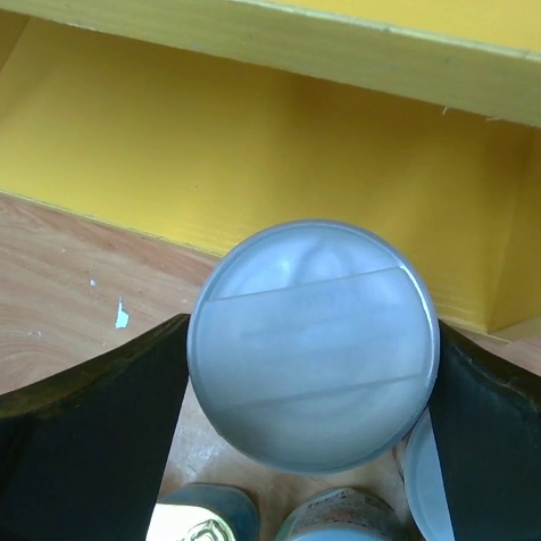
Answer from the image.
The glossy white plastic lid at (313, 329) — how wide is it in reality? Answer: about 65 mm
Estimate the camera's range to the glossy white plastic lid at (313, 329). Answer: about 112 mm
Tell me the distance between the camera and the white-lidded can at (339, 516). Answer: about 163 mm
